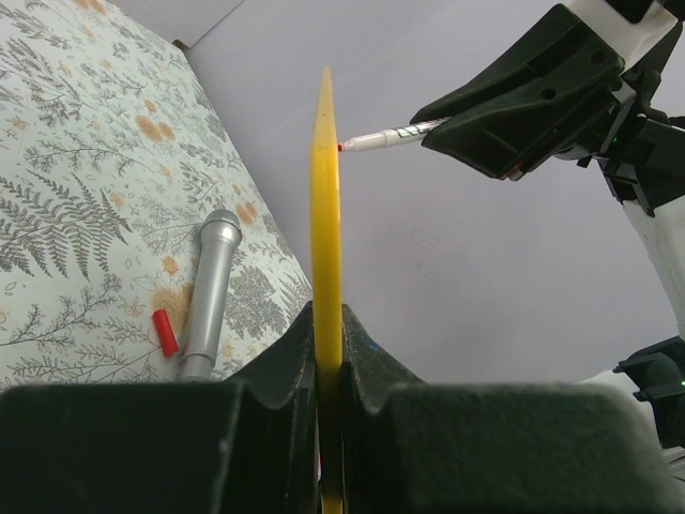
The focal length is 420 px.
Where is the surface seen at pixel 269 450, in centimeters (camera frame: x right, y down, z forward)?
(-0.7, 1.9, 4.3)

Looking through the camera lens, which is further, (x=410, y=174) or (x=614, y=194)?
(x=410, y=174)

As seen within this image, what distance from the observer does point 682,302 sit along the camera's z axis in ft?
1.252

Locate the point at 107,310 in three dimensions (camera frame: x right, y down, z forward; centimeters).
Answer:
(-18.0, 3.9, 33.1)

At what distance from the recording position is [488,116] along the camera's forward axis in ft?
0.836

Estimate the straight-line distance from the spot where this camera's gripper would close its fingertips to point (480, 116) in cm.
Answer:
17.3

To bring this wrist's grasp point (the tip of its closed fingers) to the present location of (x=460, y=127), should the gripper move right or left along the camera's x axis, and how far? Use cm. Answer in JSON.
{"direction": "right", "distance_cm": 7.8}

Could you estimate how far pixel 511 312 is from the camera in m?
0.711

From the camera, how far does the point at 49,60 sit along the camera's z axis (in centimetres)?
42.3

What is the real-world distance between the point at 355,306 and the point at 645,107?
1.769 feet

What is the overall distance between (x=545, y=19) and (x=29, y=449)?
329 millimetres

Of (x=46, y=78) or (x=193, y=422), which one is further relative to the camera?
(x=46, y=78)

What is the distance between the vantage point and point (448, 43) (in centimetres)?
70.4

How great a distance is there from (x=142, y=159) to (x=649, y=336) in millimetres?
781

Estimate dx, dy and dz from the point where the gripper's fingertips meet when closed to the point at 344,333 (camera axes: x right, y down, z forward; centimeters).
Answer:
(0.4, 0.0, -4.3)

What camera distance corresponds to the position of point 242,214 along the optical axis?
647 mm

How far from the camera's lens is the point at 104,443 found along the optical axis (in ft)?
0.102

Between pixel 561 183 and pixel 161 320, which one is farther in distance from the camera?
pixel 561 183

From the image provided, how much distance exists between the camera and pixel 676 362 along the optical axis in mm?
431

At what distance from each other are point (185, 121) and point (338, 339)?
633 millimetres

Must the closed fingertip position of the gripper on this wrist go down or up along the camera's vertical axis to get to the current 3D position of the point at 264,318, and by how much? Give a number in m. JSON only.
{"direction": "down", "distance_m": 0.057}

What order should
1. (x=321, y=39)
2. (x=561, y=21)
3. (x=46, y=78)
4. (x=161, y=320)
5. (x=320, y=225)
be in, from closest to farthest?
1. (x=320, y=225)
2. (x=561, y=21)
3. (x=161, y=320)
4. (x=46, y=78)
5. (x=321, y=39)

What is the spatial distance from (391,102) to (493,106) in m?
0.515

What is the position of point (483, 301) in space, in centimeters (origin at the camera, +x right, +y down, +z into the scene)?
(25.7, 7.0, 72.2)

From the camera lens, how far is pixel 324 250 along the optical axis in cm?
8.8

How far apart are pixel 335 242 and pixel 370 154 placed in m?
0.695

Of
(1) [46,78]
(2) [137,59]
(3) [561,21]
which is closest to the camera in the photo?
(3) [561,21]
